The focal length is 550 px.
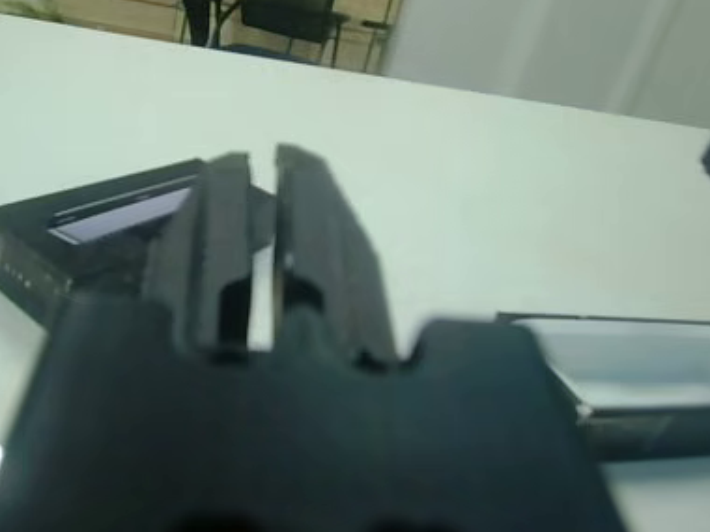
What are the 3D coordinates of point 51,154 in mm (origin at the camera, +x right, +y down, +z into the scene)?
(-168, -62, 282)

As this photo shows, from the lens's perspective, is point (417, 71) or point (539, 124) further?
point (417, 71)

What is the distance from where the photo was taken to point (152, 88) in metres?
0.43

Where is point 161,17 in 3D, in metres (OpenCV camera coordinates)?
(-0.974, -1.268, 2.595)

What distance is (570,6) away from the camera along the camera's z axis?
2.98m

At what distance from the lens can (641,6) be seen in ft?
9.96

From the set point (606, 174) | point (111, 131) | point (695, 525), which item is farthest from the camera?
point (606, 174)

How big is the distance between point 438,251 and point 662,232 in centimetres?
20.7

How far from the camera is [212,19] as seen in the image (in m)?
2.43

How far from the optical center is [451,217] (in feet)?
1.17

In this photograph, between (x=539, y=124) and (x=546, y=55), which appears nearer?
(x=539, y=124)

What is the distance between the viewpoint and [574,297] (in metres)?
0.30

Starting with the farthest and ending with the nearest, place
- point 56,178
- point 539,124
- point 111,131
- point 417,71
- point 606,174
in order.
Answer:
point 417,71 → point 539,124 → point 606,174 → point 111,131 → point 56,178

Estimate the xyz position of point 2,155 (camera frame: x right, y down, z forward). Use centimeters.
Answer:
(-18.8, -5.8, 26.7)

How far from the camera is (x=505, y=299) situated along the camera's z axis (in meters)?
0.28

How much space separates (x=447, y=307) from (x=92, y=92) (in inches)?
12.19

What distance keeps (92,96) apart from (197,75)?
14.2 centimetres

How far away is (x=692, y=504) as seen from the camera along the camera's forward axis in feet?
0.64

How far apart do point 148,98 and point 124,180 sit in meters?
0.22

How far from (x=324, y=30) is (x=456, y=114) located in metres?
2.31

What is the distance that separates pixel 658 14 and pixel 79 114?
11.431 ft

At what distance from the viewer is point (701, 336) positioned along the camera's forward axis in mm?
249

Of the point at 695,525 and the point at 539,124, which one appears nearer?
the point at 695,525
